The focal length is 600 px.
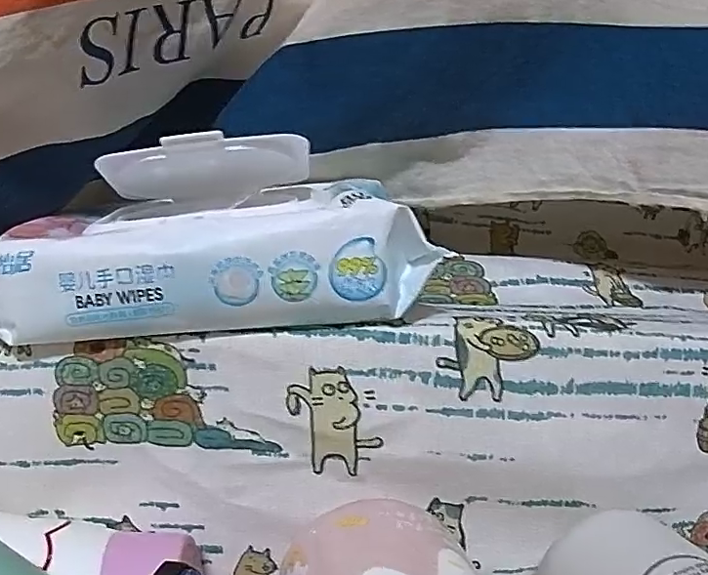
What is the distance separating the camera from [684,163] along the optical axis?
29.4 cm

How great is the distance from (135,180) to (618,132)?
25.8 cm

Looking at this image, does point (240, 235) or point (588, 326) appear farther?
point (588, 326)

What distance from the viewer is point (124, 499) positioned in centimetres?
26.7

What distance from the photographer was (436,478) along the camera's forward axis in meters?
0.265

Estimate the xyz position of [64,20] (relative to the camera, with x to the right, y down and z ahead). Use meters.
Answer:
(-0.132, -0.123, 0.228)

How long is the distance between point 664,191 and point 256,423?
9.72 inches

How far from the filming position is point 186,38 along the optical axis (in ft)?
0.945

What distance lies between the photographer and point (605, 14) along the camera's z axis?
298 mm

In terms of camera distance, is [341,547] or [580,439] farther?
[580,439]

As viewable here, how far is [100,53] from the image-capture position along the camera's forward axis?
25.3 centimetres

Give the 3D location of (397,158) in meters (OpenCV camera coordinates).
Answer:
(0.023, -0.074, 0.339)

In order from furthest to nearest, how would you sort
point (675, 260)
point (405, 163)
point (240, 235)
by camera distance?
point (675, 260)
point (405, 163)
point (240, 235)

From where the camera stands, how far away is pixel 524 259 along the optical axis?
0.369m

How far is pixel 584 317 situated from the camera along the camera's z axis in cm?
29.3

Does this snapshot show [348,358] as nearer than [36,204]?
Yes

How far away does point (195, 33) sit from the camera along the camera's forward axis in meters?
0.291

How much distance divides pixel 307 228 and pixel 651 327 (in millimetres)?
177

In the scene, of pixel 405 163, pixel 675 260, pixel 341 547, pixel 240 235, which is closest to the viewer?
pixel 341 547

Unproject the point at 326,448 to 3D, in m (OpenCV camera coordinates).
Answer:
(-0.013, 0.072, 0.263)

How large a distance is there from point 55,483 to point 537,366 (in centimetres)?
24.2

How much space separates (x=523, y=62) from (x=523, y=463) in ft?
0.713

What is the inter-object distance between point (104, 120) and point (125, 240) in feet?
0.277
